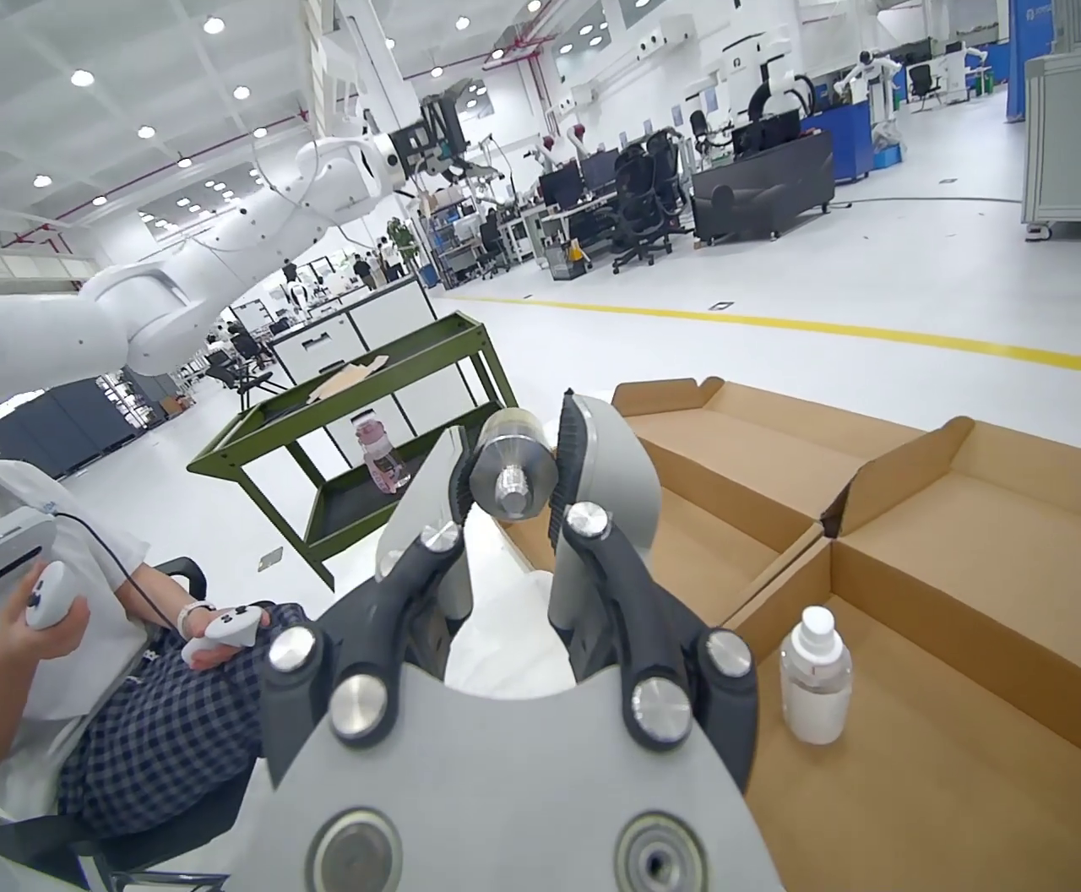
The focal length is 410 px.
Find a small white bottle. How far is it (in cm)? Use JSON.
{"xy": [815, 687], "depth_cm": 22.0}
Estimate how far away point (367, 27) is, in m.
4.456
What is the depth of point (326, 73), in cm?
476.9
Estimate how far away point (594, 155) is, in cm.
485.9
